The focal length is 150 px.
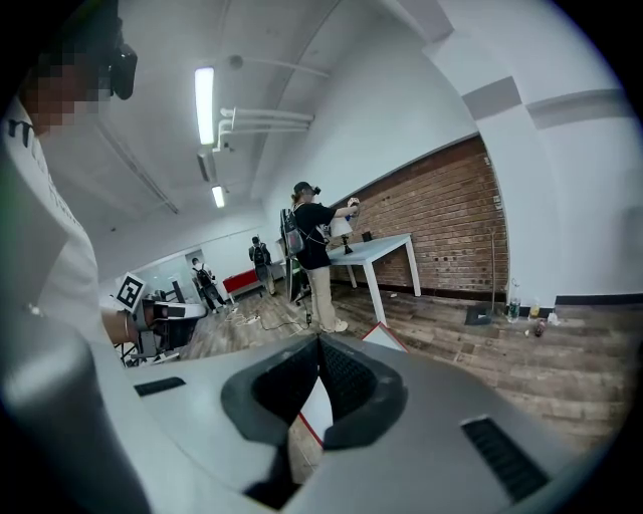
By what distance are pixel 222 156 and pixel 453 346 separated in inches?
163.40

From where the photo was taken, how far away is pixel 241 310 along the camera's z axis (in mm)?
3110

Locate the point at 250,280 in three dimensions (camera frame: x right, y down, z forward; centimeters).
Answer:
(-207.8, 59.3, 430.3)

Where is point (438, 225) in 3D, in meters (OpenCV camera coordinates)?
(1.123, -0.337, 1.227)

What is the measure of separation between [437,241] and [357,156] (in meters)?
1.275

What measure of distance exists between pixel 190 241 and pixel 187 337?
211.96 inches

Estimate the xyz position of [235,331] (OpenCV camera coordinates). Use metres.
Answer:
(-1.352, 1.134, 2.128)

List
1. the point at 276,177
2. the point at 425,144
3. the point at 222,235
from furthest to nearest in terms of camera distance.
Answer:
1. the point at 222,235
2. the point at 276,177
3. the point at 425,144

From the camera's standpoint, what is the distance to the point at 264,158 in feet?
9.230

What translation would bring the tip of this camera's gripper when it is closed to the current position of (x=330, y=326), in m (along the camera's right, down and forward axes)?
(0.103, 0.621, 1.380)

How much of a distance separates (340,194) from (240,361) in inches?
85.88

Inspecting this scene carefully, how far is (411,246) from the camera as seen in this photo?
149.1 cm

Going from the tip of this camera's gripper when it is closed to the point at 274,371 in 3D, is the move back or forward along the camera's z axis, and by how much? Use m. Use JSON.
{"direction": "back", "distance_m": 0.039}

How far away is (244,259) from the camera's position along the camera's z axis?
15.440 feet

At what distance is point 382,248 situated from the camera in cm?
129.6

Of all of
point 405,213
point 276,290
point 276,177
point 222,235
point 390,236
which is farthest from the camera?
point 222,235

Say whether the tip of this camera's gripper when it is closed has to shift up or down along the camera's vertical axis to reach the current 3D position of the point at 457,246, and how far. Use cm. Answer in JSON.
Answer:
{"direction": "up", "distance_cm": 18.5}

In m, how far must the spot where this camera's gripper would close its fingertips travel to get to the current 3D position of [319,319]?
1.515

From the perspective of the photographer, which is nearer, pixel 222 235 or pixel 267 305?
pixel 267 305

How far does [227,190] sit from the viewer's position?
327.4 cm

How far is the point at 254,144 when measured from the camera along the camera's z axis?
7.692 ft

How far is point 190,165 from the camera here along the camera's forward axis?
224.8 centimetres

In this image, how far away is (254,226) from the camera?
15.876ft

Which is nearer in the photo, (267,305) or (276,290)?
(267,305)

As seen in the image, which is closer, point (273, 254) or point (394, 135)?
point (394, 135)

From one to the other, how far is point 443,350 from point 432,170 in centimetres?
148.6

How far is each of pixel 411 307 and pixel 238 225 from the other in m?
5.120
